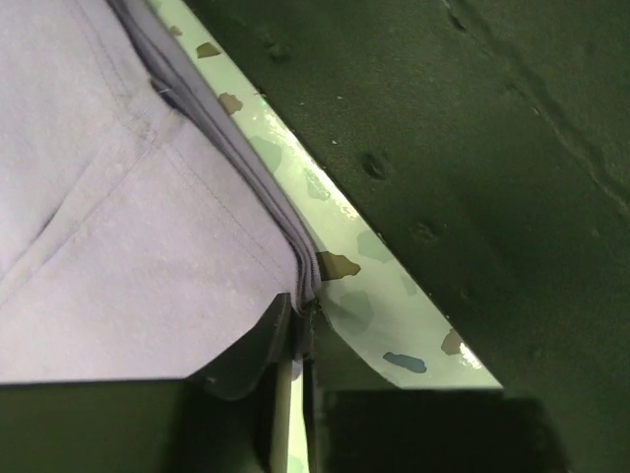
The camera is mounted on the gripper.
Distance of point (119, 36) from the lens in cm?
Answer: approx. 14.9 centimeters
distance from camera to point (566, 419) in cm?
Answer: approx. 13.1 centimeters
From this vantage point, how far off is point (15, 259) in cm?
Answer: approx. 19.9 centimeters
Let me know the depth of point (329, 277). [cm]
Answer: approx. 14.7 centimeters
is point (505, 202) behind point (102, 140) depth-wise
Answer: no
